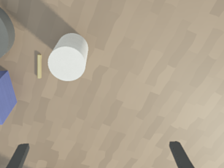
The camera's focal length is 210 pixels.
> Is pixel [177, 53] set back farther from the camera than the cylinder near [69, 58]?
yes
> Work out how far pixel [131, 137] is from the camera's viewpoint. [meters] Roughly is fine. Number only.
0.31
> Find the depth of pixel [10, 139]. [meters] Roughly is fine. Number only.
0.31
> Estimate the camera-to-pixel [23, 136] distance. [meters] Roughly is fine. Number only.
0.30
